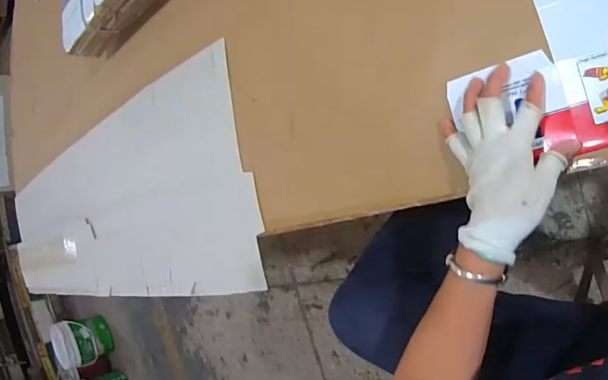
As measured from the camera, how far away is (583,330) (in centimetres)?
37.4

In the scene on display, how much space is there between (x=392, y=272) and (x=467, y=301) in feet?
0.704

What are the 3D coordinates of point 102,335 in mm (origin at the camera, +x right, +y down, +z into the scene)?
(-1534, 1023, 2873)

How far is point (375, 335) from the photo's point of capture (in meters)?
0.482

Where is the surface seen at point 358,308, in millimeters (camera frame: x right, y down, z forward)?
(63, 144, 527)

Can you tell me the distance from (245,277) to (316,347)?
1.039m

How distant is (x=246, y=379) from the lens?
1911 millimetres

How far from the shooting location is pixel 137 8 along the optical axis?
720 mm

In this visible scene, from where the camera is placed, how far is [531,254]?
103.0 cm

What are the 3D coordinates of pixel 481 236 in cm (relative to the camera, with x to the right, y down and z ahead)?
(14.1, 3.8, 33.3)

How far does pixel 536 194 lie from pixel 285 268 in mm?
1373

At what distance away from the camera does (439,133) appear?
0.431 meters

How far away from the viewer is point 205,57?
0.666 m

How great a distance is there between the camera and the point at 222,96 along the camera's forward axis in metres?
0.642

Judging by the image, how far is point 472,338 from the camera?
343 mm

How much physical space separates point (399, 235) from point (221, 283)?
0.296 m
